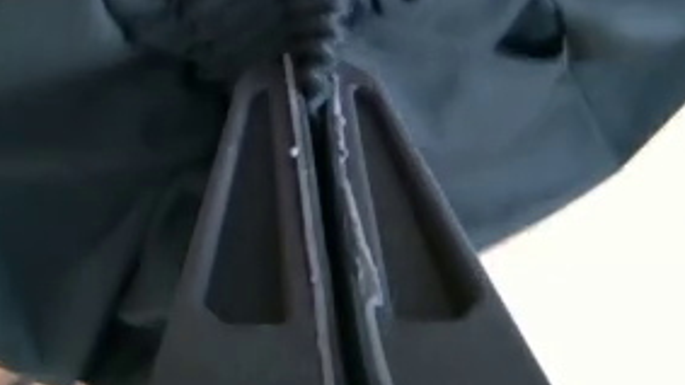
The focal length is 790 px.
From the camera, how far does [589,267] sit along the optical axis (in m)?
1.290

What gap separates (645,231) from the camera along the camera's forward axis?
1.328 m

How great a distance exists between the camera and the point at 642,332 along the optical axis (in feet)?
4.155

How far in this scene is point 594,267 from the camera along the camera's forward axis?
1.291 meters

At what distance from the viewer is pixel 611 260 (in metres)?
1.299

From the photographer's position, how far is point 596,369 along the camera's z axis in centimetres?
123.5

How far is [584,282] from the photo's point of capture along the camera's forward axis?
1279mm
